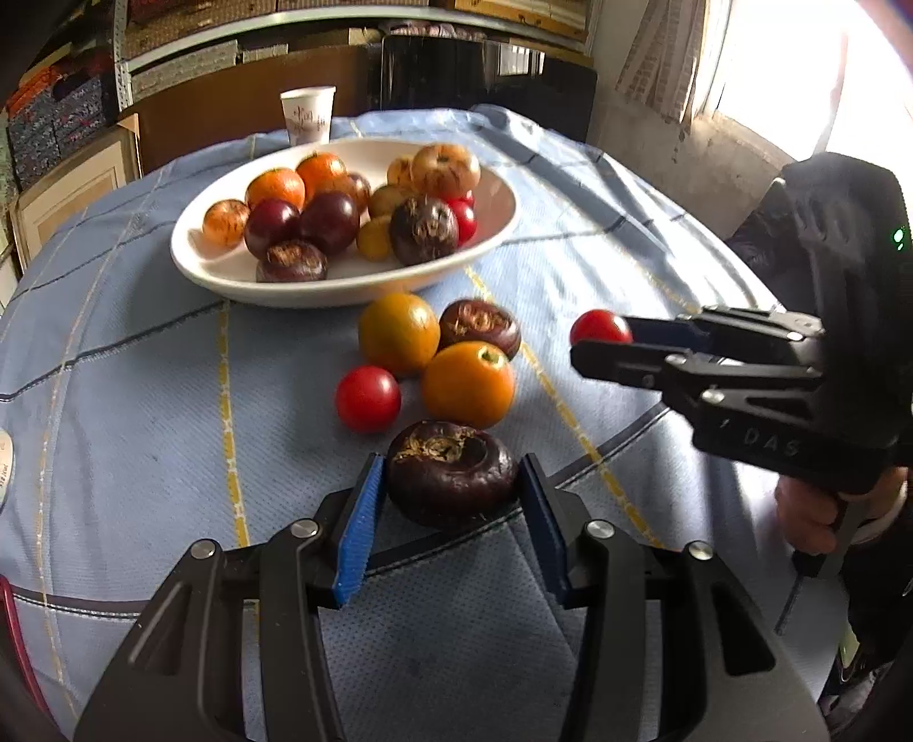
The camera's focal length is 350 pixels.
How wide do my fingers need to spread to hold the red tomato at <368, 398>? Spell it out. three centimetres
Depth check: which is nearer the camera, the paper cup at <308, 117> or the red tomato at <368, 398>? the red tomato
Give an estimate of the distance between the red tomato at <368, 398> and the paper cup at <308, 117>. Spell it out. forty-one centimetres
